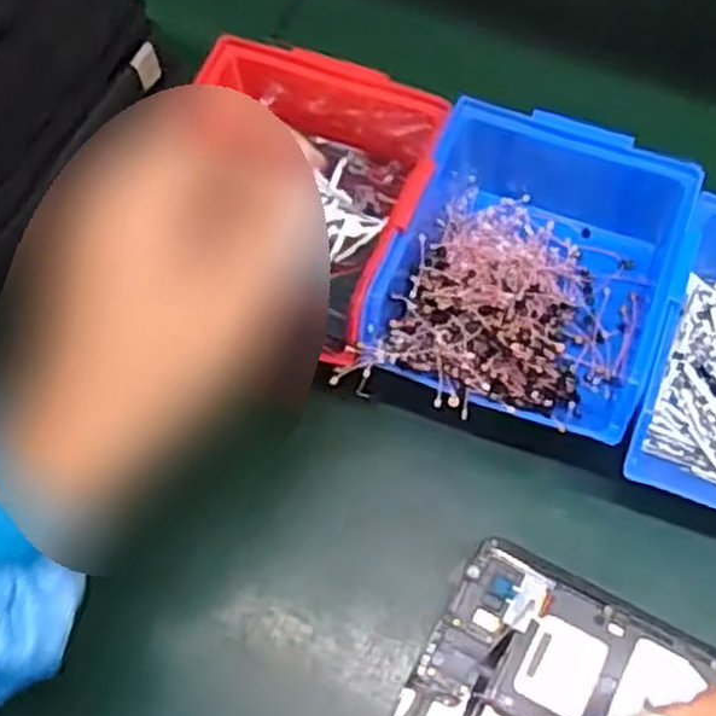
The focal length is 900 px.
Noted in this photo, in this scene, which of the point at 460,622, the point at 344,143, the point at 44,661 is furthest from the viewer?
the point at 344,143

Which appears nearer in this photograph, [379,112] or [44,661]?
[44,661]

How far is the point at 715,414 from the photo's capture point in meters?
0.409

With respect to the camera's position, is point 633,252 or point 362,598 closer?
point 362,598

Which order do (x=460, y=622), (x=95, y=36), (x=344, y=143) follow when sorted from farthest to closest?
(x=344, y=143) > (x=95, y=36) > (x=460, y=622)

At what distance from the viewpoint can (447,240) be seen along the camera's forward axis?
42.9 cm

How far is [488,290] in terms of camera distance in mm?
418

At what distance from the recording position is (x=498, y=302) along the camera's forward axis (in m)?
0.415

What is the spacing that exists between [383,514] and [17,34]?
24.9 centimetres

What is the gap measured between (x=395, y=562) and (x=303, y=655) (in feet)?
0.180

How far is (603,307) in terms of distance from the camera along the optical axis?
0.435 m

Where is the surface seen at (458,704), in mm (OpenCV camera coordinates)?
(40, 136, 350)

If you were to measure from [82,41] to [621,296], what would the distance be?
276 mm

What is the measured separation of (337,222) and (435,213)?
0.048 m

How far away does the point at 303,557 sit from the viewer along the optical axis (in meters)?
0.403

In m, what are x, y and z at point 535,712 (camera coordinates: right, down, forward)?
(0.070, 0.140, 0.346)

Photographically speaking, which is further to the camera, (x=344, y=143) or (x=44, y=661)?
(x=344, y=143)

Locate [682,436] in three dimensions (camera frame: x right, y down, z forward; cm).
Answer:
(15.4, 3.7, 41.0)

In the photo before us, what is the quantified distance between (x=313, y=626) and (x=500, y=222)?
21.2 cm

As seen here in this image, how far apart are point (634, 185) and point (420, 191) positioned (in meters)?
0.107

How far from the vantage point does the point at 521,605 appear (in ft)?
1.177

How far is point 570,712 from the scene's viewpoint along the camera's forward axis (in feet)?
1.132

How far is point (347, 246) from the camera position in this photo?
44.3 centimetres
